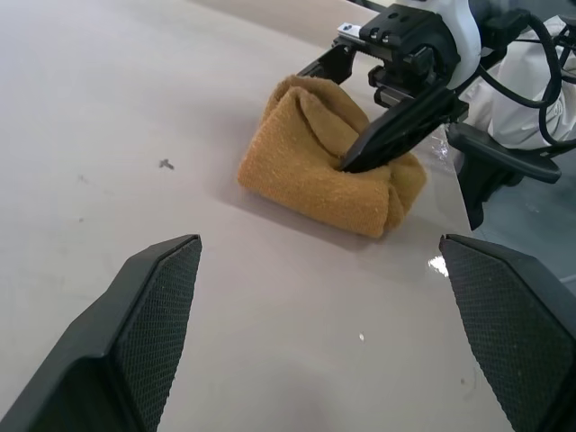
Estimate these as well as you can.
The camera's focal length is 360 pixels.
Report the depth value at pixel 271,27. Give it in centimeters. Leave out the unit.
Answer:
37.4
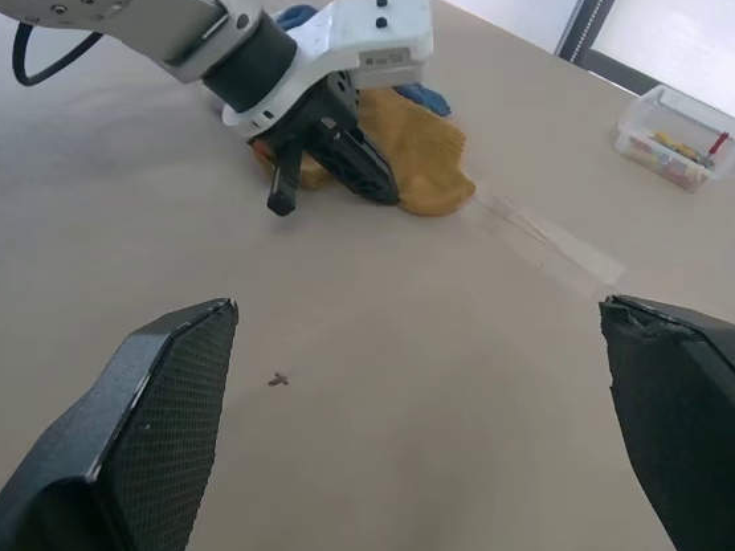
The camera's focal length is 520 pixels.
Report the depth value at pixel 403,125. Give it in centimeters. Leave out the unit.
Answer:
38.1
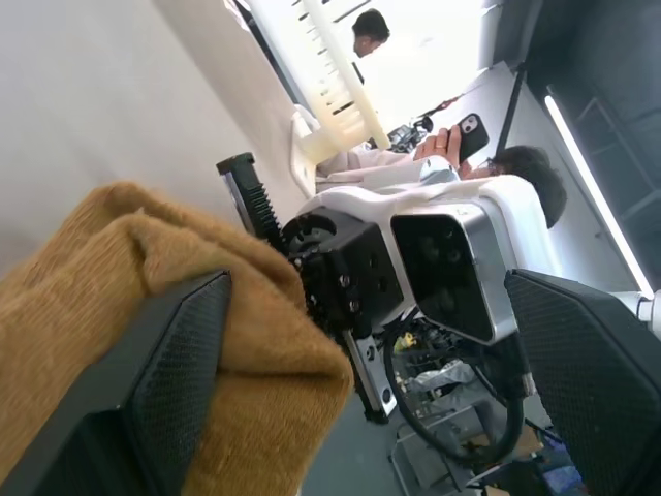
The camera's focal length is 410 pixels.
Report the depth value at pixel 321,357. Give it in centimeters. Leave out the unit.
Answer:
9.8
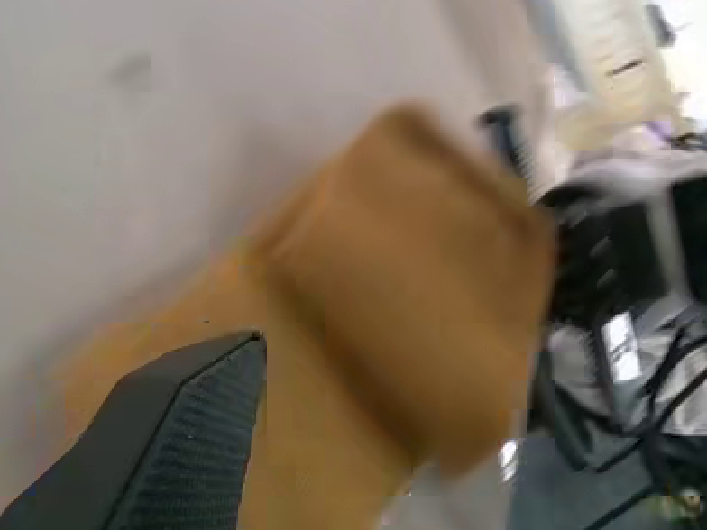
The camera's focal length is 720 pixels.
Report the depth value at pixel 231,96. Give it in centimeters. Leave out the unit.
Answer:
18.7
